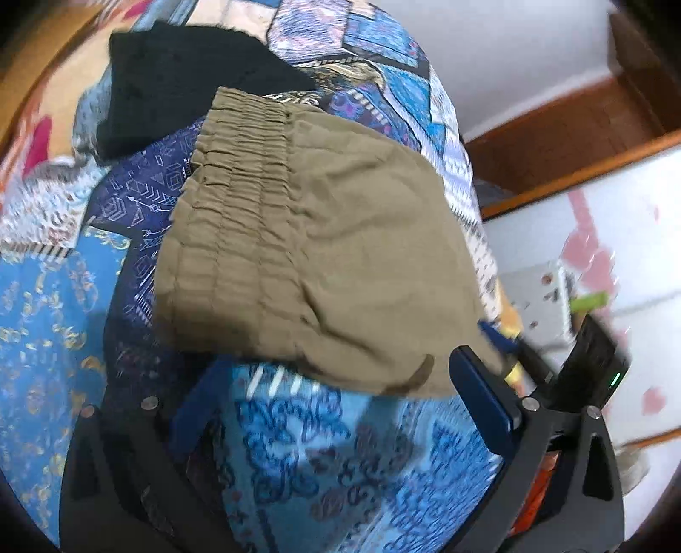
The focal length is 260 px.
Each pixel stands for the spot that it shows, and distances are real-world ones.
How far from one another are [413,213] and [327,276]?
0.297 feet

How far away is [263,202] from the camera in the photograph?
0.395ft

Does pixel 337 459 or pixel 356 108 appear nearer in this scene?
pixel 337 459

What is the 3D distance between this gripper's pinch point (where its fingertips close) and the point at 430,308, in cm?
5.6

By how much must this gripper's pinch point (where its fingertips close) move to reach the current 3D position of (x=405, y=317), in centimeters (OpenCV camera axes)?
(3.3, -1.3, 0.2)

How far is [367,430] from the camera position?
10.8cm

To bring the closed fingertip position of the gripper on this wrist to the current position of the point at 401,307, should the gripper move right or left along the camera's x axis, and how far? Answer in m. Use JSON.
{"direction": "right", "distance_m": 0.031}

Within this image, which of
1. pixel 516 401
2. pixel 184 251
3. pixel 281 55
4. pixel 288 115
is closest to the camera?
pixel 516 401

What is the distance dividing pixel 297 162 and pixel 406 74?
0.553 meters

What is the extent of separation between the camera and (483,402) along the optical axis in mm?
73

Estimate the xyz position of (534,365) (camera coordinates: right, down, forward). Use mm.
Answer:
(195, 92, 200)

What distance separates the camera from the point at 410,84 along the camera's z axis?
47.5 cm

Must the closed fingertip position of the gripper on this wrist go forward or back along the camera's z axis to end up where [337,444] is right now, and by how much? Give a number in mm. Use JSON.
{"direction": "back", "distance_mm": 33}

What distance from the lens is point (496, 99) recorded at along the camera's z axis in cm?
154.2

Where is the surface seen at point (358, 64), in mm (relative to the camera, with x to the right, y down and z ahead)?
(27, -337, 319)

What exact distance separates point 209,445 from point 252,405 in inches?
1.00

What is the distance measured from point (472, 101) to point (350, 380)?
7.783 ft

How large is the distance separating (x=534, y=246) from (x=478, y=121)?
146.8cm

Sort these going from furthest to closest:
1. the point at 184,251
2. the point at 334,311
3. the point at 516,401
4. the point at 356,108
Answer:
the point at 356,108, the point at 334,311, the point at 184,251, the point at 516,401

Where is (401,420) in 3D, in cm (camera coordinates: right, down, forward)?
(3.1, 7.6, 11.9)

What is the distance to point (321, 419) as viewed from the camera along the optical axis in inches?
3.99

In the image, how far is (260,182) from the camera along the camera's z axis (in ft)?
0.409

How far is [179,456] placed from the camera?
0.048m

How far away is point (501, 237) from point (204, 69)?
158.7cm

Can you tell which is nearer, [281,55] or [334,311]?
[334,311]

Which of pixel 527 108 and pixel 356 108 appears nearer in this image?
pixel 356 108

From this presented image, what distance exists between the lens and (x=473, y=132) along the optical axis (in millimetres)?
1998
